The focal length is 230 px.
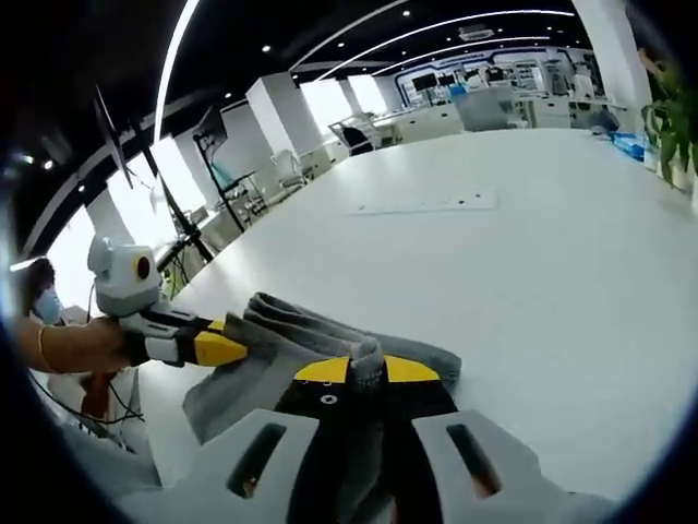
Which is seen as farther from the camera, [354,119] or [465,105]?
[354,119]

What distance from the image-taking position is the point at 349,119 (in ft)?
8.08

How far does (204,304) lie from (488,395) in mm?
513

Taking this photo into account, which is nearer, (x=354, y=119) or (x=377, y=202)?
(x=377, y=202)

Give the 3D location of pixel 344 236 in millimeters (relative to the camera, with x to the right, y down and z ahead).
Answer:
(-28, -31, 389)

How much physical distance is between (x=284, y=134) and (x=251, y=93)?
4.344 ft

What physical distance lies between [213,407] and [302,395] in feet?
0.49

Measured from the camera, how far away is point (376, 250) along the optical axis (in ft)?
1.04

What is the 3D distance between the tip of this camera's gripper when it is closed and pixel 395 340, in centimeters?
4.4

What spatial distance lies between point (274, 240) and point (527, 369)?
1.732 feet

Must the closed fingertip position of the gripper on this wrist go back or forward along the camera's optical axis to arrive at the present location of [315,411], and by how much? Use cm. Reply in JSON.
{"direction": "back", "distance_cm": 6.5}

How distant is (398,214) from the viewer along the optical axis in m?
0.38

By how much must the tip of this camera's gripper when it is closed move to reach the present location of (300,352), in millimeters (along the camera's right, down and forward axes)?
(-61, 26, 47)

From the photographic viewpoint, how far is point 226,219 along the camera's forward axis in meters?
2.04

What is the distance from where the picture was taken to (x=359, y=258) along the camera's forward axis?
317 millimetres

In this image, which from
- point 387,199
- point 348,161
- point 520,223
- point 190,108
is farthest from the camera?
point 190,108

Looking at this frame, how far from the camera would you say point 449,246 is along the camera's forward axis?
0.858ft

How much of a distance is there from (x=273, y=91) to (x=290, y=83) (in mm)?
503

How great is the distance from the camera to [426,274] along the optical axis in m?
0.24

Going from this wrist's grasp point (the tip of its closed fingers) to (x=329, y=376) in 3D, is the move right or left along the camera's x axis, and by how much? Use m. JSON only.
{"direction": "left", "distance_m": 0.024}

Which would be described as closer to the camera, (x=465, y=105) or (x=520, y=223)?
(x=520, y=223)

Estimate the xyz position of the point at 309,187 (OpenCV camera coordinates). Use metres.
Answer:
(-0.200, -0.263, 0.858)

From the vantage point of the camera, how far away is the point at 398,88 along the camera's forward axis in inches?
230.11

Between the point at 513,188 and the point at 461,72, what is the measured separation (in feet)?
19.69

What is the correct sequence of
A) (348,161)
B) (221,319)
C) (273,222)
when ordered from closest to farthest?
1. (221,319)
2. (273,222)
3. (348,161)

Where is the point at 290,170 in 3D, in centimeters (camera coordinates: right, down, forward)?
(-101.7, -122.1, 310.2)

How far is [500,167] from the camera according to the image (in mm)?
383
